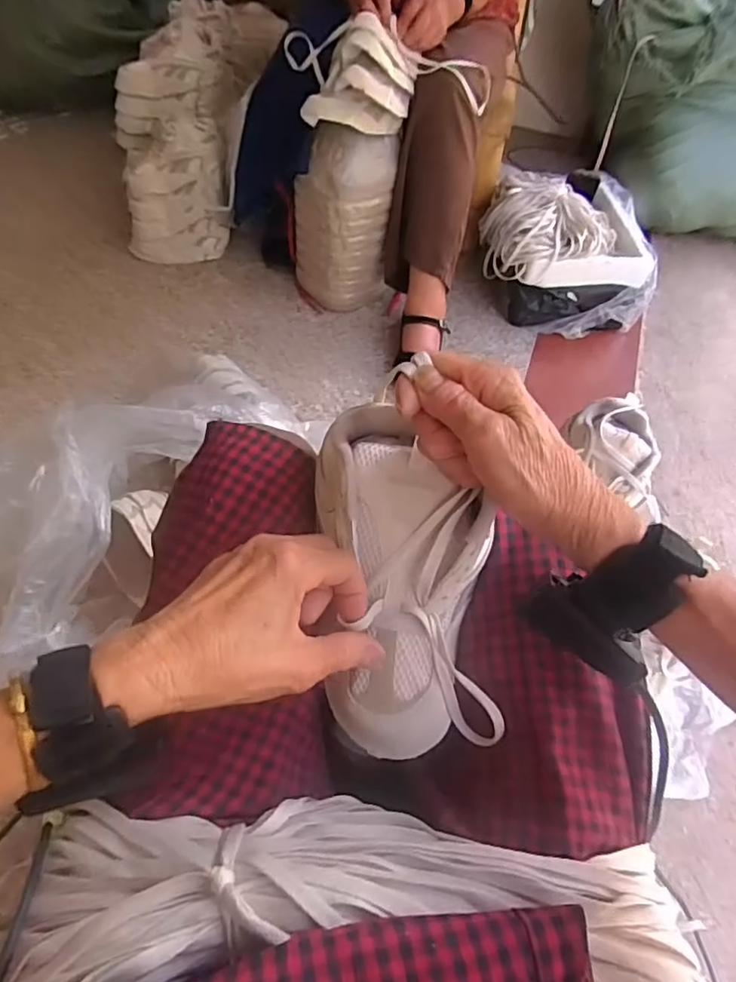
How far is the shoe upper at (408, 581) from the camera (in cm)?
35.8
